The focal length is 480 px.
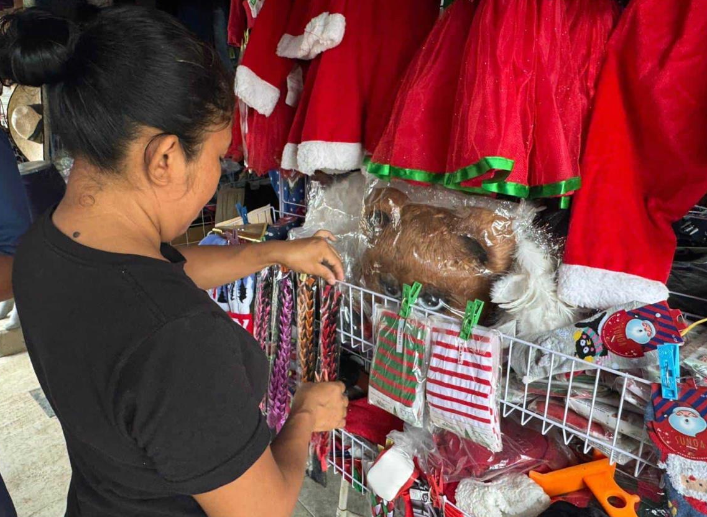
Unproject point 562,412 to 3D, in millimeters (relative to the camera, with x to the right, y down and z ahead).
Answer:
(339, 250, 786)

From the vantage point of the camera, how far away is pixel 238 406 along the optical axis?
20.8 inches

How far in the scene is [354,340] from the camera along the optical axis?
1.14 metres

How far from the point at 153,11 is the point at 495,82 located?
0.49m

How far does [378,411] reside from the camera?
45.6 inches

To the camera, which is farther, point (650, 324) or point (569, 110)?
point (569, 110)

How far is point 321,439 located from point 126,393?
2.55ft

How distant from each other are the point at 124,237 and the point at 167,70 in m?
0.20

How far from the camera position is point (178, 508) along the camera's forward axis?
0.63 m

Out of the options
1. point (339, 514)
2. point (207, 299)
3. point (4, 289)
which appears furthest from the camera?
point (339, 514)

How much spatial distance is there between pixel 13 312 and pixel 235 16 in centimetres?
232

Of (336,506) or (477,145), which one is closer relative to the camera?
(477,145)

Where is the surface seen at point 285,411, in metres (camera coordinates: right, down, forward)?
(-0.18, 0.40, 1.28)

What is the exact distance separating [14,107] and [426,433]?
11.1ft

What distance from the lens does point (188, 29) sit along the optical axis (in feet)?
1.97

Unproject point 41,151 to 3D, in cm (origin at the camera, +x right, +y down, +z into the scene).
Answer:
(-200, -68, 309)

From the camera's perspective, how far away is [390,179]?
3.32 ft

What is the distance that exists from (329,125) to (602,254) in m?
0.62

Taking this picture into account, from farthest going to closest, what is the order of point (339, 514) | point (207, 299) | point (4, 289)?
point (339, 514), point (4, 289), point (207, 299)

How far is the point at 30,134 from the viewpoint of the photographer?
10.1 ft

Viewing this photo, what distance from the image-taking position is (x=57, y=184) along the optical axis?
1899 mm

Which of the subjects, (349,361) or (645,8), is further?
(349,361)

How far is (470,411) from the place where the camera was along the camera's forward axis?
81 centimetres
